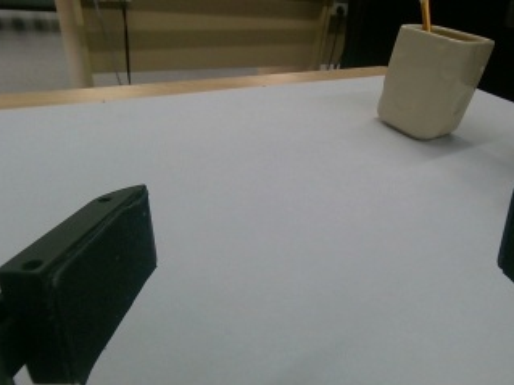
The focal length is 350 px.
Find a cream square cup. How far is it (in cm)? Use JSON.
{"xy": [439, 60], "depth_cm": 34.5}
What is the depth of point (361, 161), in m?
0.334
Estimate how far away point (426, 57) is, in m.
0.354
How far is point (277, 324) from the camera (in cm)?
17.6
